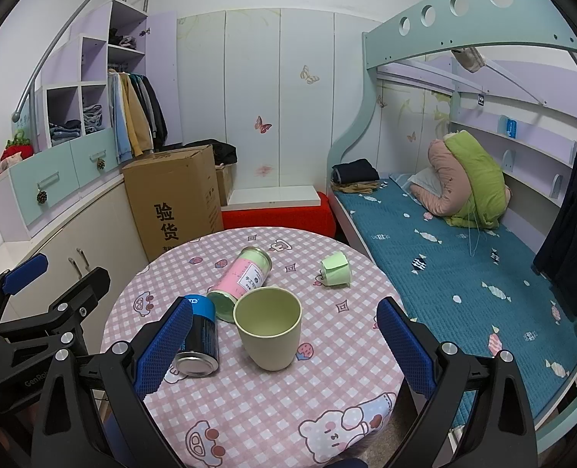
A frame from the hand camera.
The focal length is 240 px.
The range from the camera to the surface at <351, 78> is 1.45 m.
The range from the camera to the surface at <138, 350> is 0.07 m.
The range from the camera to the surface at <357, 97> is 1.53 m.
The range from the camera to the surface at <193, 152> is 1.09 m.
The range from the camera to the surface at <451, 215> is 1.23 m.
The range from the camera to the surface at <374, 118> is 1.61 m.
